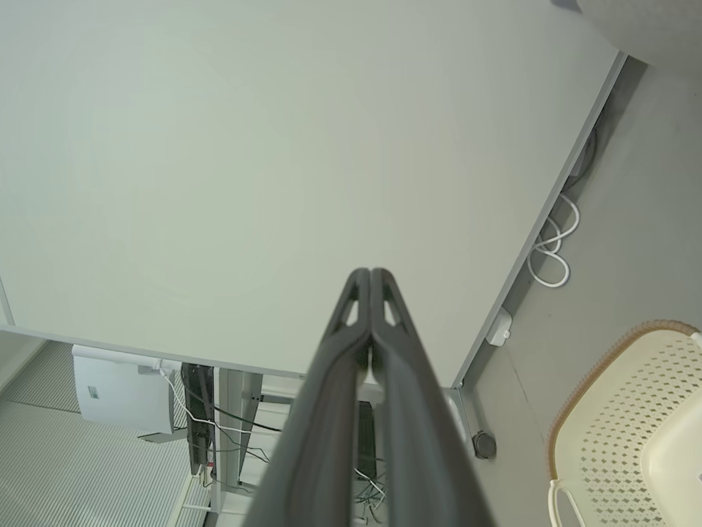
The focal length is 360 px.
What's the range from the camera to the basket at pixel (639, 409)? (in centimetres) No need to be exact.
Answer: 44cm
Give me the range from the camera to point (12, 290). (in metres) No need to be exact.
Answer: 0.85m
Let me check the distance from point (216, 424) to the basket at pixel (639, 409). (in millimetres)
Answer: 1233mm
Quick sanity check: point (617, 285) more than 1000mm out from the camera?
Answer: no
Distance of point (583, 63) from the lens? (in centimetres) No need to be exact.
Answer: 58cm
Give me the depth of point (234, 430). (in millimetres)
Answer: 1331mm
